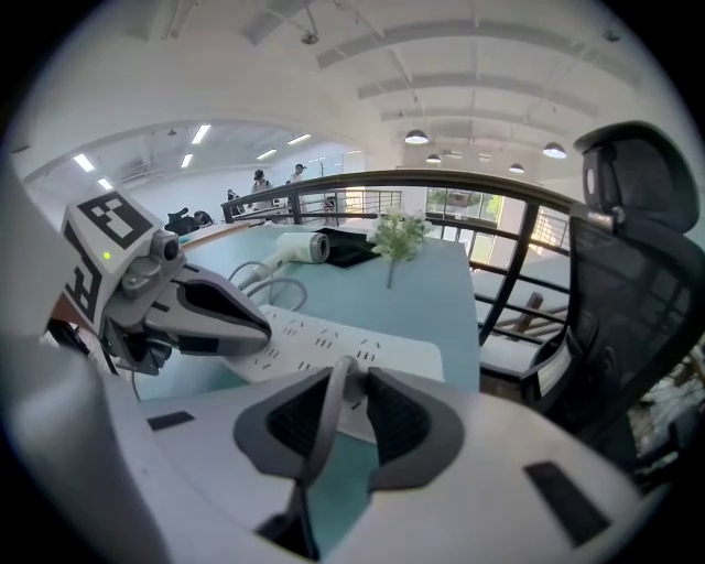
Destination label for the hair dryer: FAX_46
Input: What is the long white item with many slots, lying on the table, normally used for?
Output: Plugging in electrical devices
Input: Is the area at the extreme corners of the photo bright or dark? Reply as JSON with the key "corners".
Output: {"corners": "dark"}
Input: Range to the spot at pixel (391, 278)?
Output: about 32.3 centimetres
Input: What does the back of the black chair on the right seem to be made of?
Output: Mesh fabric
Input: Need to know the nearer one: the spot at pixel (380, 294) or the spot at pixel (394, 248).
Output: the spot at pixel (380, 294)
Input: Compare the depth of the dark railing near (442, 183) and the spot at pixel (414, 149). Which is farther?
Output: the spot at pixel (414, 149)
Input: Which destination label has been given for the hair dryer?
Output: The hair dryer's destination label is FAX_46.
Input: Find the distance between the dark railing near (442, 183) and the spot at pixel (409, 252).
Output: about 49.1 centimetres
